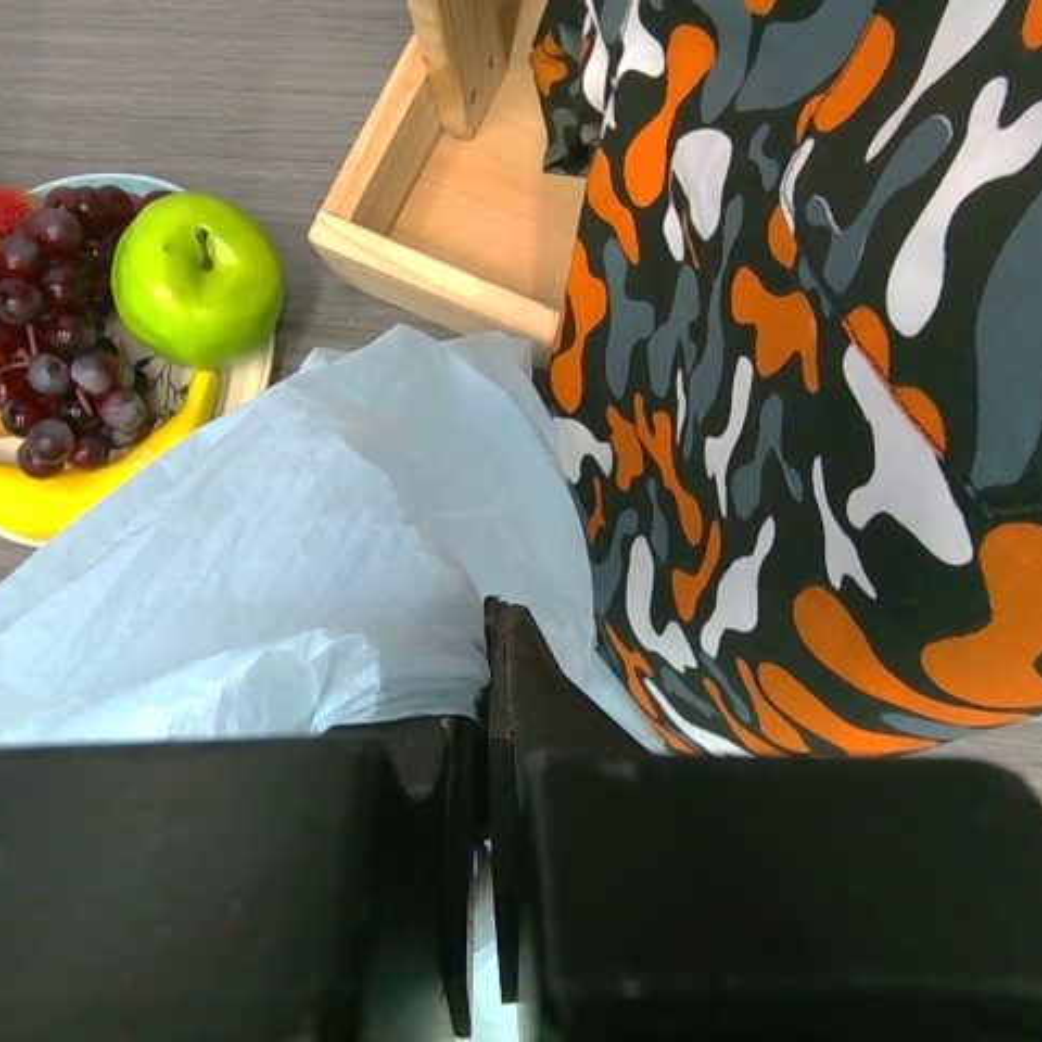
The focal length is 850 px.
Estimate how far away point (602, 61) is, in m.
0.319
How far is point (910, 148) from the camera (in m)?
0.149
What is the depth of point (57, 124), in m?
0.488
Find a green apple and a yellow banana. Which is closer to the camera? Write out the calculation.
Green apple: at (194, 270), depth ≈ 37.7 cm
Yellow banana: at (31, 509), depth ≈ 41.6 cm
Compare the depths: 37.7 < 41.6
Closer: green apple
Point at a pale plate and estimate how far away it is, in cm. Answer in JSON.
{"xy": [248, 378], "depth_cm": 43.6}
